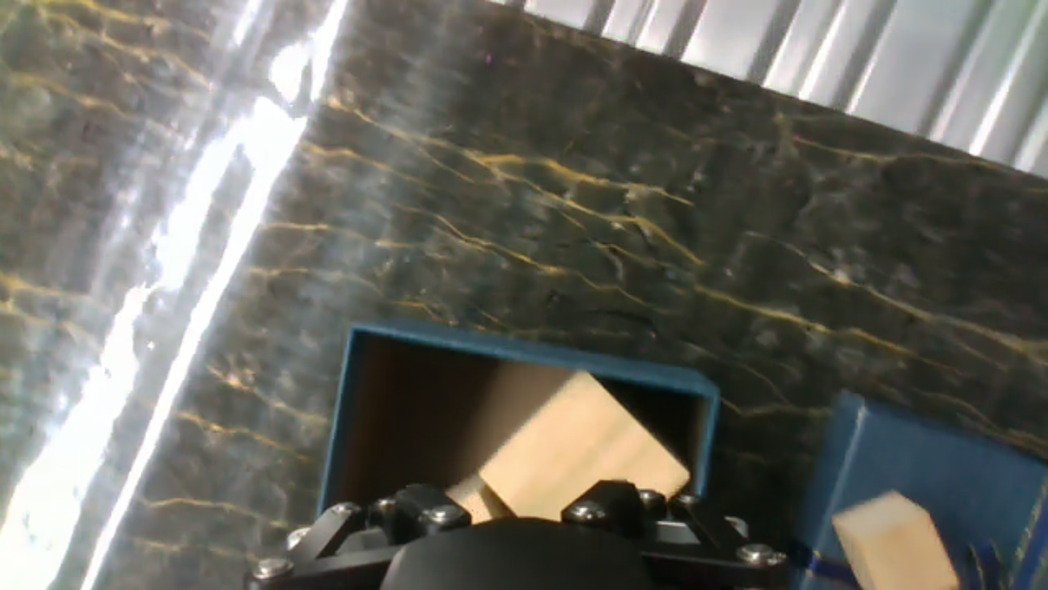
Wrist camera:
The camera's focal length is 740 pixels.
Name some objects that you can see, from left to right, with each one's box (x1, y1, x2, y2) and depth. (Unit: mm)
blue open box: [319, 321, 719, 510]; 346 mm
wooden block: [480, 372, 689, 520]; 285 mm
blue box: [794, 393, 1048, 590]; 302 mm
wooden block: [833, 492, 958, 590]; 273 mm

